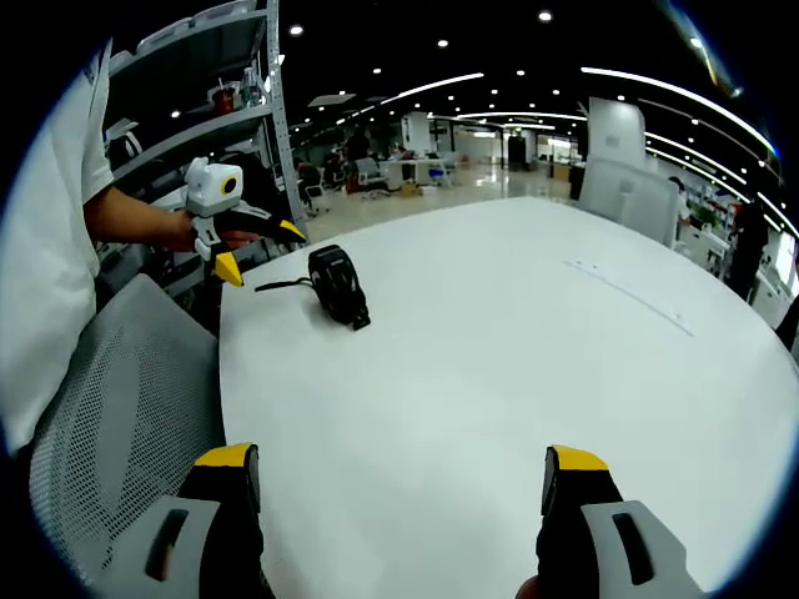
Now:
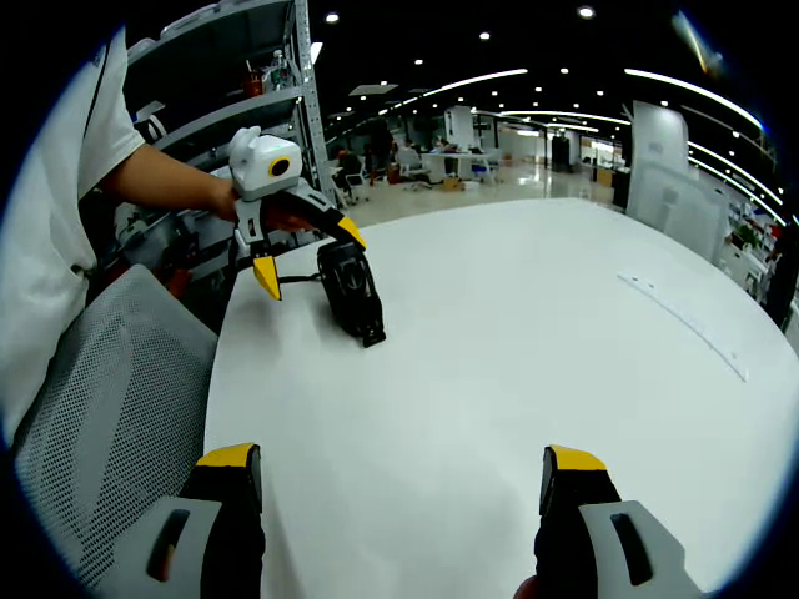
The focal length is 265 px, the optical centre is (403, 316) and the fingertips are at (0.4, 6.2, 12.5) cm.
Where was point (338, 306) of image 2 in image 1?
[328, 300]
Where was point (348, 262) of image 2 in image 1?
[338, 262]
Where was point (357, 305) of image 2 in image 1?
[345, 298]
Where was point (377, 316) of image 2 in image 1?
[362, 306]
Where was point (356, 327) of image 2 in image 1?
[346, 315]
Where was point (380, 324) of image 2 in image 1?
[365, 311]
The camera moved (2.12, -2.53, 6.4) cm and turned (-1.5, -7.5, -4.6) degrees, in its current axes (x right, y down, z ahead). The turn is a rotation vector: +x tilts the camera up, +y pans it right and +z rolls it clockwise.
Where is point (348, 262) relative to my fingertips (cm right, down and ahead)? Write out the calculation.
Match in image 1: (338, 262)
Lens distortion: small
Corrected for the turn = (338, 262) rotated by (1.5, 7.5, 4.6) degrees = (378, 252)
Disparity in x = 378 - 348 = 30 px
Pixels from centre = 378 - 403 = -25 px
Depth = (focal length * move right - pixels from centre * move ahead) / disparity = (265 * 2.12 - (-25) * 6.4) / 30 = (561.8 - (-160)) / 30 = 721.8 / 30 = 24.1 cm
Right of the camera ≈ -5.2 cm
Down from the camera ≈ -5.0 cm
From the fingertips = (right, down, depth) - fingertips = (-5.2, -5.0, 24.1) - (0.4, 6.2, 12.5) = (-5.6, -11.2, 11.6) cm
Would closing now pinch that exact spot? no
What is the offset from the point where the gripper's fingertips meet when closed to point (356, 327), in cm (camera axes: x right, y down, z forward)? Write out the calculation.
Match in image 1: (346, 315)
Lens distortion: small
Corrected for the turn = (346, 315) rotated by (1.5, 7.5, 4.6) degrees = (382, 305)
Disparity in x = 382 - 356 = 26 px
Pixels from centre = 382 - 403 = -21 px
Depth = (focal length * move right - pixels from centre * move ahead) / disparity = (265 * 2.12 - (-21) * 6.4) / 26 = (561.8 - (-134.4)) / 26 = 696.2 / 26 = 26.8 cm
Right of the camera ≈ -4.9 cm
Down from the camera ≈ 1.2 cm
From the fingertips = (right, down, depth) - fingertips = (-4.9, 1.2, 26.8) - (0.4, 6.2, 12.5) = (-5.3, -5.0, 14.3) cm
Would closing now pinch that exact spot? no
